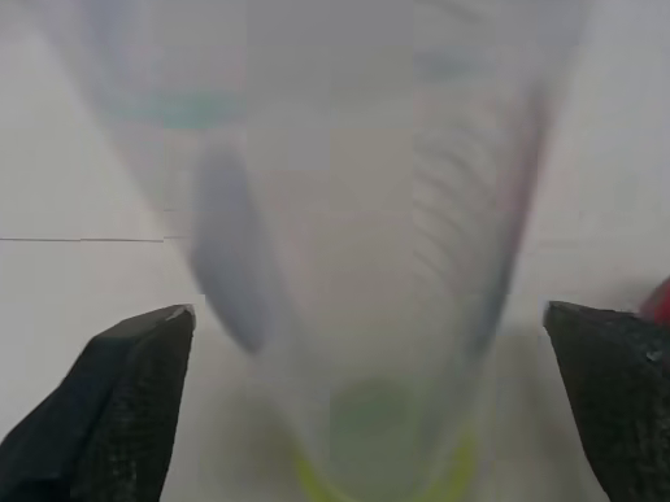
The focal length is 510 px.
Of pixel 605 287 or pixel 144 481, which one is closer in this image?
pixel 144 481

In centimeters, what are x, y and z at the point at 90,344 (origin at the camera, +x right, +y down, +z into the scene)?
(-3.5, 1.4, 7.3)

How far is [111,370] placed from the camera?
0.068 meters

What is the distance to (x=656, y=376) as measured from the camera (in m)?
0.067

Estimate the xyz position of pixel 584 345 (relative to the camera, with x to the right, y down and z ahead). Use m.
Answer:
(0.042, 0.016, 0.085)

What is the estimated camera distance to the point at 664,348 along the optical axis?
2.78 inches

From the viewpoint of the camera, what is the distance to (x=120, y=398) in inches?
2.58

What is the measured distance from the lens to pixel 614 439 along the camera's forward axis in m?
0.077

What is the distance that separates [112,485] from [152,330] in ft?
0.079

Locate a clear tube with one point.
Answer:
[368, 262]

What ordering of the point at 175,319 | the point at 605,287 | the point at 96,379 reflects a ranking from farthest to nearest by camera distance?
the point at 605,287 → the point at 175,319 → the point at 96,379

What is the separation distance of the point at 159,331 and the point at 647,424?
73mm

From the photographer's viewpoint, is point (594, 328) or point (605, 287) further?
point (605, 287)

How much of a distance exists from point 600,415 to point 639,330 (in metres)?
0.015

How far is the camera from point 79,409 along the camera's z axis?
0.061 m

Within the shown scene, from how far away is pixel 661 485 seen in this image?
6.6cm

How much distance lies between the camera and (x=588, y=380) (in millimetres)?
84
